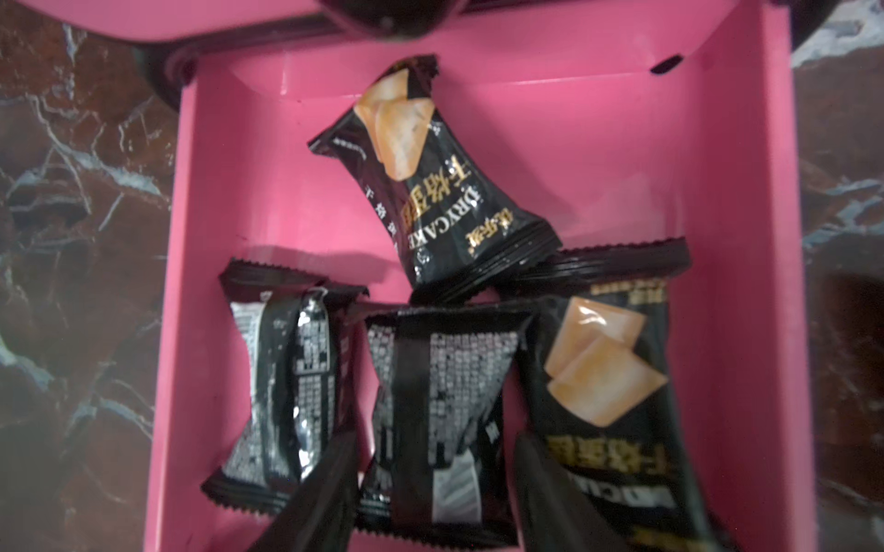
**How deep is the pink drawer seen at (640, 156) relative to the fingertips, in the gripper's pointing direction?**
Still 5.0 centimetres.

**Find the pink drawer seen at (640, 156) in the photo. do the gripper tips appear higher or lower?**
The gripper tips are lower in the photo.

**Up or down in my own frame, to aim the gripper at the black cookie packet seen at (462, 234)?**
Move the gripper up.

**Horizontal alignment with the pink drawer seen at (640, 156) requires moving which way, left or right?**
Looks like right.

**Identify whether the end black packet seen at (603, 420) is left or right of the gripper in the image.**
Looks like right.

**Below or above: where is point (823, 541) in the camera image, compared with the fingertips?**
In the camera image, point (823, 541) is below the fingertips.

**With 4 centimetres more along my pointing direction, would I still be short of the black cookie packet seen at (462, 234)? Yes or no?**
no

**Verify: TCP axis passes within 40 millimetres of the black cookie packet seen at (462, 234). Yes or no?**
no

